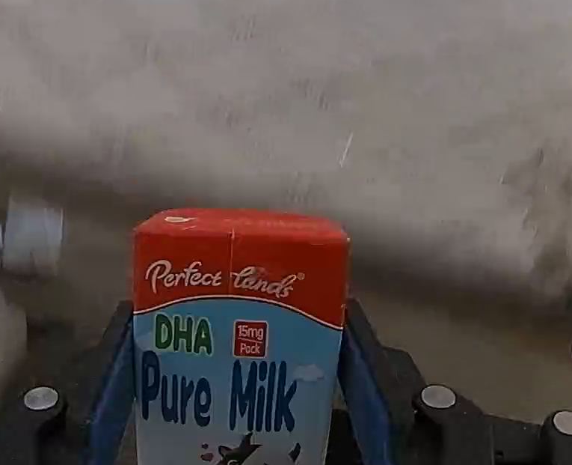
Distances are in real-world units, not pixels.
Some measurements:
Euclidean the spot at pixel [292, 146]–the spot at pixel [130, 29]	128 mm
the spot at pixel [339, 287] distance to camera	108 mm
closer to camera (the spot at pixel [475, 58] vs the spot at pixel [292, 146])	The spot at pixel [292, 146]
